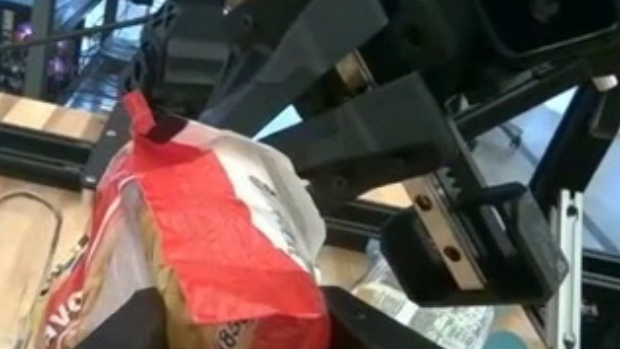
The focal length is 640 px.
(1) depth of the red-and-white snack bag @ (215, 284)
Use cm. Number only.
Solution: 8.6
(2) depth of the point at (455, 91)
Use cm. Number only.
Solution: 21.0
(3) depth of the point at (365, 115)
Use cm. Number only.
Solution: 19.4
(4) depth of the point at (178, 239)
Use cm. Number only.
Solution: 9.4
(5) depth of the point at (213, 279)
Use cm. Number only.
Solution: 8.7
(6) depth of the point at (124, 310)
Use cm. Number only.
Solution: 9.1
